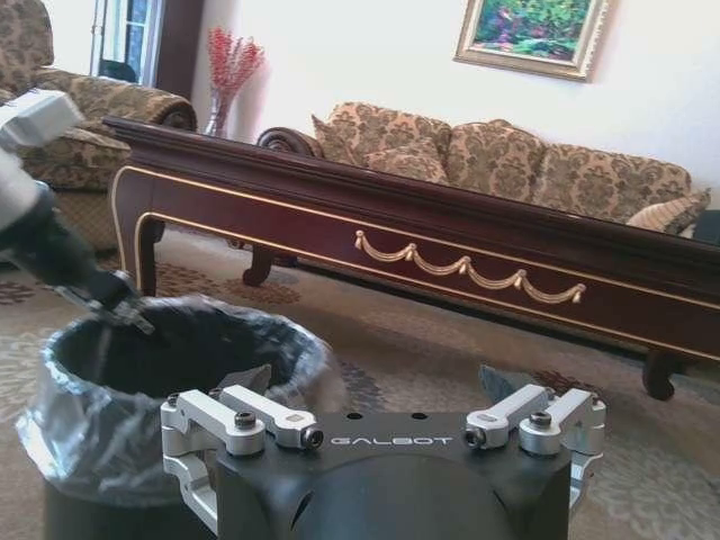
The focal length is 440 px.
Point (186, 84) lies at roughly 3.08 m from the camera.
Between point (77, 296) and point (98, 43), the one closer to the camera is point (77, 296).
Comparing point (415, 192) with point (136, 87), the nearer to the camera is point (415, 192).
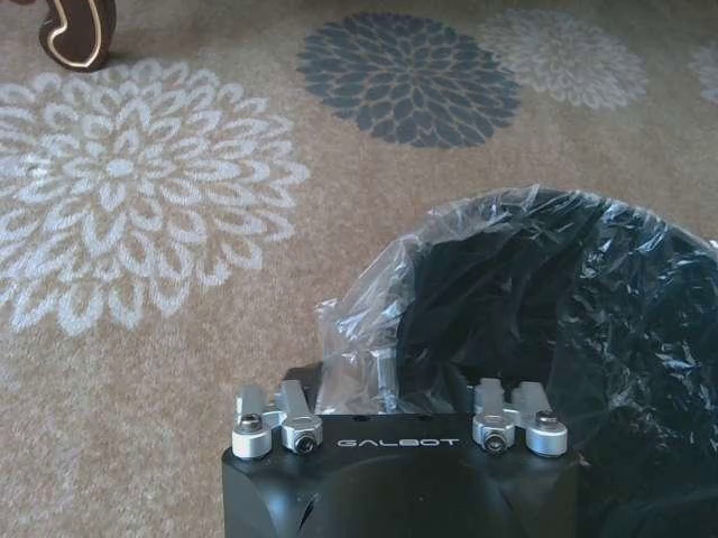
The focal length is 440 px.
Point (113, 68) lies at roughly 0.63 m from the camera.
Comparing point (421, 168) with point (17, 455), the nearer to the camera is point (17, 455).
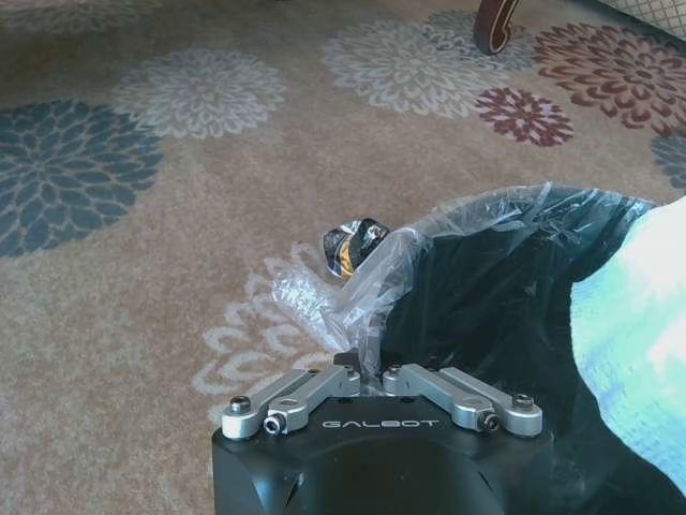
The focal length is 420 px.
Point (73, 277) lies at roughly 0.56 m from the camera.
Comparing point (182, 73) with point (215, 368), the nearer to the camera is point (215, 368).
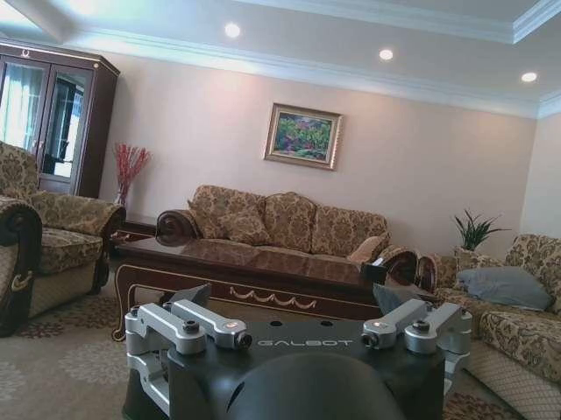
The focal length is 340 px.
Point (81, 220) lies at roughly 2.37 m from the camera.
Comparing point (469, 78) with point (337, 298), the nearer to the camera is point (337, 298).
